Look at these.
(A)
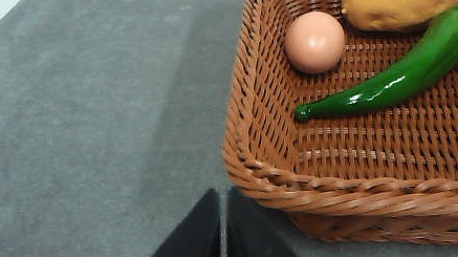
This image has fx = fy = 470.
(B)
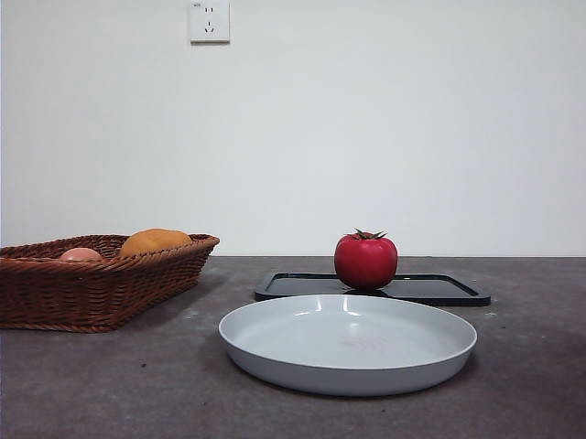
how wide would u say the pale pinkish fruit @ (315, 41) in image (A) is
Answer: approx. 0.044 m
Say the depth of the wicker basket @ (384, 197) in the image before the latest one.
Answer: approx. 0.190 m
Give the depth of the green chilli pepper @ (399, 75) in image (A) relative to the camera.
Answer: approx. 0.305 m
